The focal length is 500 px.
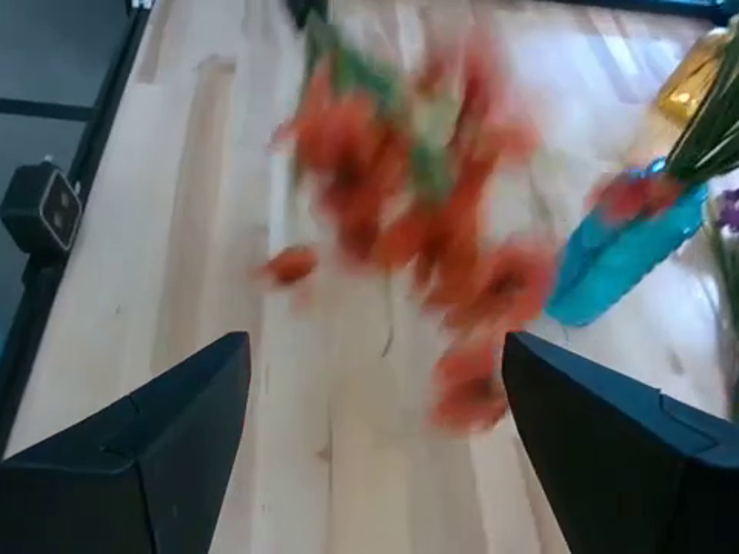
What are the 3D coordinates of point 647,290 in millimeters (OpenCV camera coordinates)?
(226, 11, 419)

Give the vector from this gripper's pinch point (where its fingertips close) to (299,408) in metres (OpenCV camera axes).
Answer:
(-0.049, 0.065, 0.205)

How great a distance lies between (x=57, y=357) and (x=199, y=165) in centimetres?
18.8

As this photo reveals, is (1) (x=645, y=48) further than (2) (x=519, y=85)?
Yes

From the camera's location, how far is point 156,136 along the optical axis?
1.384 feet

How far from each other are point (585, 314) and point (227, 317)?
0.257m

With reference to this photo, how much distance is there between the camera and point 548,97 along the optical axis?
0.547 m

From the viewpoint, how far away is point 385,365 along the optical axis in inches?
13.45

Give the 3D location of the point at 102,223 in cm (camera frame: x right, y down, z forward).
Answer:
(-20.1, -4.0, 36.4)

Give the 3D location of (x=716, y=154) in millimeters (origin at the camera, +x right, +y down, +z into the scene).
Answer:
(178, -63, 265)

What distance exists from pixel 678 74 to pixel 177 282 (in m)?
0.558

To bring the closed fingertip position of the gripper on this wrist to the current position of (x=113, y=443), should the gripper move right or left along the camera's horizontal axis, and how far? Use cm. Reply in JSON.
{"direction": "left", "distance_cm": 3.6}

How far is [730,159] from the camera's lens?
0.263 metres

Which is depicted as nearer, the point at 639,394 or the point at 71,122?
the point at 639,394

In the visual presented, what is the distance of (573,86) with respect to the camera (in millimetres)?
566

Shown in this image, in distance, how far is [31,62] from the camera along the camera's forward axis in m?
1.627

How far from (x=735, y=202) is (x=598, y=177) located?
132mm

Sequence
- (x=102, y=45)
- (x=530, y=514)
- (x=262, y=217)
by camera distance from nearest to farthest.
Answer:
(x=530, y=514) → (x=262, y=217) → (x=102, y=45)

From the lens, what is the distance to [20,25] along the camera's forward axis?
1.723 meters

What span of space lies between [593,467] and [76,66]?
203.6 cm

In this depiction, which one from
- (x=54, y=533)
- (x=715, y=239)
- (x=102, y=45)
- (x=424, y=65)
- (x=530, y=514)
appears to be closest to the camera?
(x=54, y=533)

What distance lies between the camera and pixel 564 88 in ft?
1.841

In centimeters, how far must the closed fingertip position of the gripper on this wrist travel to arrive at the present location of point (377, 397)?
22.7

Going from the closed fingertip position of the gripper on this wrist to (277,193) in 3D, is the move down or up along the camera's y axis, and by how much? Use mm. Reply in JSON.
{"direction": "up", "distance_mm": 87}

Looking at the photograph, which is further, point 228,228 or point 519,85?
point 519,85

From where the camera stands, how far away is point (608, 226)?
32.0 centimetres

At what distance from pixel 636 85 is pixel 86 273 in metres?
0.603
